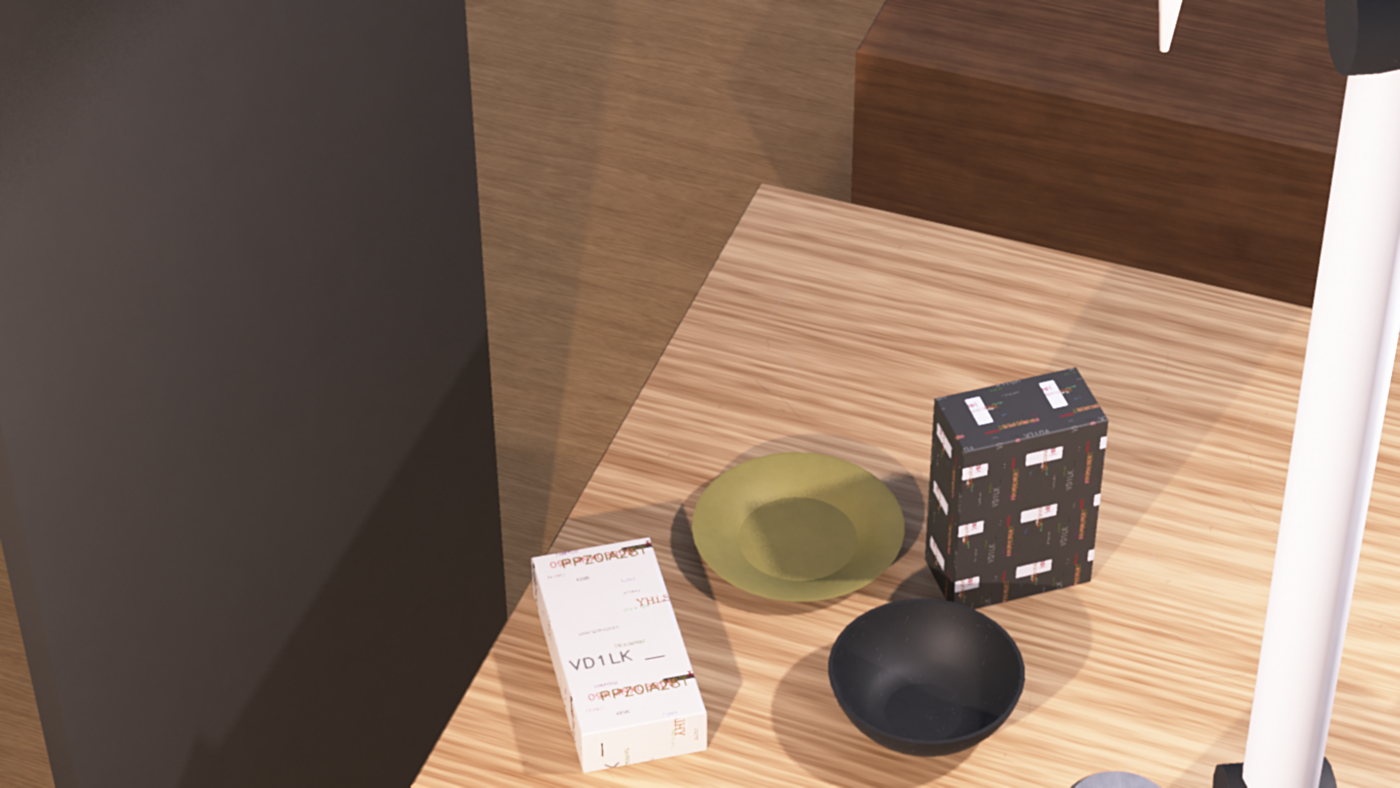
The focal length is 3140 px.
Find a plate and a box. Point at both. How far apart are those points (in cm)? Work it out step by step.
Plate: pixel (798, 526), depth ≈ 228.9 cm
Box: pixel (1015, 488), depth ≈ 216.1 cm
Difference in the image plane ≈ 14.8 cm
Depth difference = 228.9 - 216.1 = 12.8 cm
Total distance = sqrt(difference in the image plane^2 + depth difference^2) = sqrt(14.8^2 + 12.8^2) = 19.6 cm
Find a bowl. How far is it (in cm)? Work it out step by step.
Pixel: (926, 676)
Opposite edges: (829, 678), (1024, 678)
Apparent span = 1024 - 829 = 195 px
Physical span ≈ 13.2 cm
Depth = focal length * physical span / apparent span = 3140 * 13.2 / 195 = 212.6 cm
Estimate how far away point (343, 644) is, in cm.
268.1
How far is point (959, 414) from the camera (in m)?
2.15
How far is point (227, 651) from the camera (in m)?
2.44
